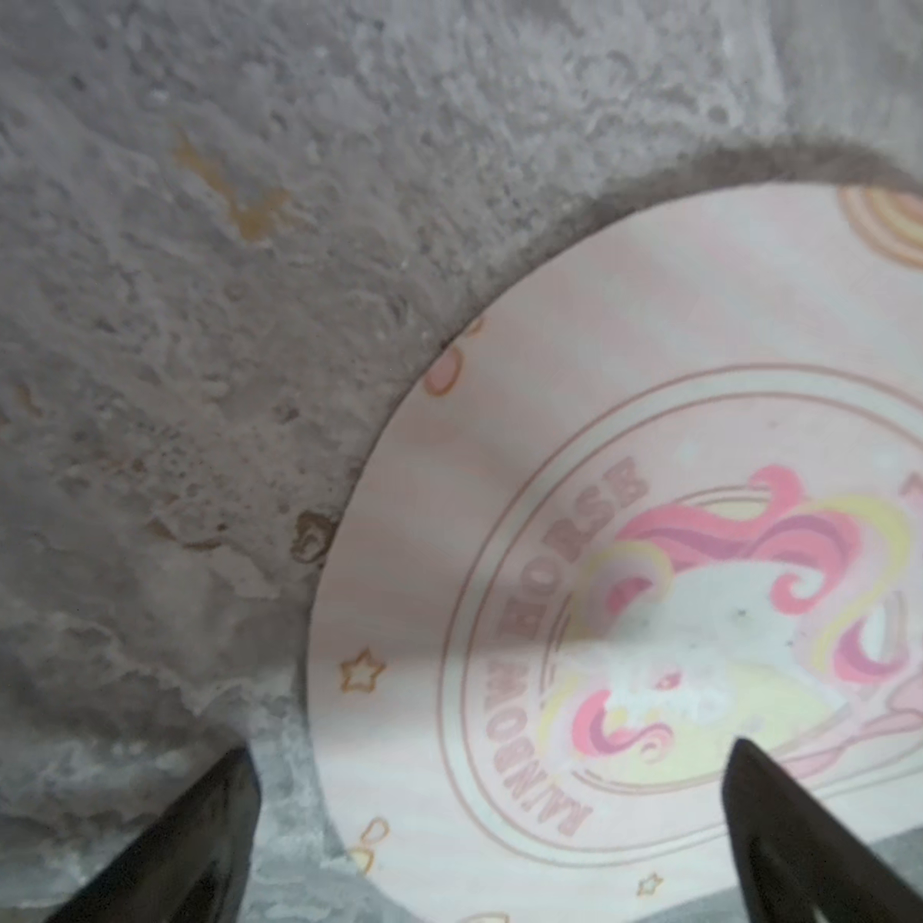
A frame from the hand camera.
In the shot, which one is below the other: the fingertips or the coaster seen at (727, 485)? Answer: the fingertips
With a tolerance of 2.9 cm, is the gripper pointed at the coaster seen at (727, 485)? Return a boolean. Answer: false
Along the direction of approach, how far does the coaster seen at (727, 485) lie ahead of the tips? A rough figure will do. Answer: 3 cm
